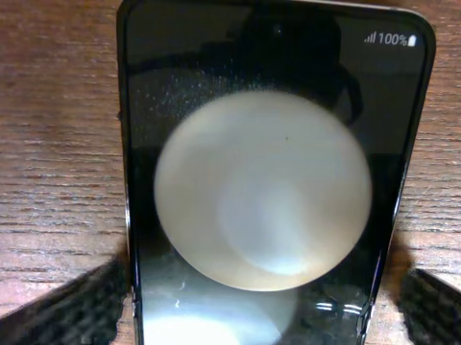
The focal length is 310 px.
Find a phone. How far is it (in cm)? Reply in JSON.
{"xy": [342, 54], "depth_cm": 7.5}
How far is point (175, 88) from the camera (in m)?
0.077
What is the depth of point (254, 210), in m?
0.084
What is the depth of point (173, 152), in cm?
8.0
